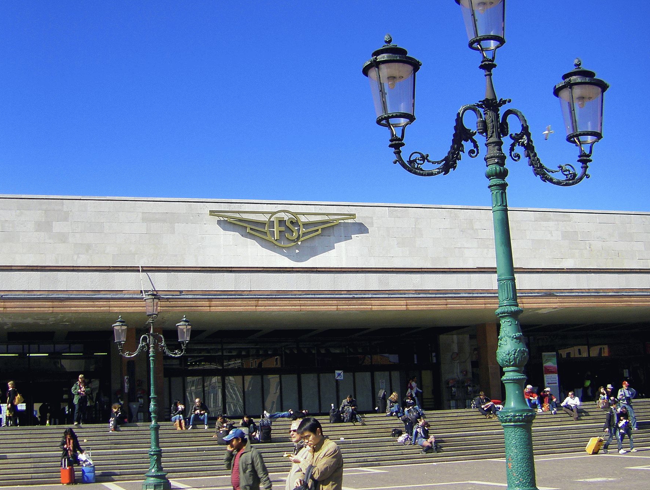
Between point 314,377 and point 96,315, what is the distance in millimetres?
13070

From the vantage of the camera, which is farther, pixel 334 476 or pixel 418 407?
pixel 418 407

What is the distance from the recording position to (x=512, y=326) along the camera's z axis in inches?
293

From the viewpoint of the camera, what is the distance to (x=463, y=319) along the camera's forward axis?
116 feet

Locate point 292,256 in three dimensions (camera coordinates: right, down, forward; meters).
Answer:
(-1.28, 0.45, 31.12)

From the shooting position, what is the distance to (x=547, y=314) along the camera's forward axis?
34976 mm

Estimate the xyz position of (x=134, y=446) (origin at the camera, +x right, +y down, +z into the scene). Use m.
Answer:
(-6.17, 6.52, 25.27)

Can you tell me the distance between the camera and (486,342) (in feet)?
115

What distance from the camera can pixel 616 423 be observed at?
84.6 ft

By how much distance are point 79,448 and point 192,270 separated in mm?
10010

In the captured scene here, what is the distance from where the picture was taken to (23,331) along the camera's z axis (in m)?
33.4

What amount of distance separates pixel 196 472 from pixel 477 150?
1725 cm

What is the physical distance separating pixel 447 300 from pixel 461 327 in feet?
20.9

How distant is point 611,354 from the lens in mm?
42513

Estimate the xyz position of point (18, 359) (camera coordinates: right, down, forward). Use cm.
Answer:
(-1360, 509, 3456)

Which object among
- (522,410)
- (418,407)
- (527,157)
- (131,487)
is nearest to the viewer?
(522,410)

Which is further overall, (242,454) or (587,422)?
(587,422)

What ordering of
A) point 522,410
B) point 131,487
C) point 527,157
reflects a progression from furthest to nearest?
point 131,487, point 527,157, point 522,410

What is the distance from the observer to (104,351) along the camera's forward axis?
3565 centimetres

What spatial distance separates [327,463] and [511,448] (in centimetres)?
169

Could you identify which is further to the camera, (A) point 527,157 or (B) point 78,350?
(B) point 78,350

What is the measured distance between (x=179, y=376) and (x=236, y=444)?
91.0 feet

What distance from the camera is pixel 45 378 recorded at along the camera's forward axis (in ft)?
114
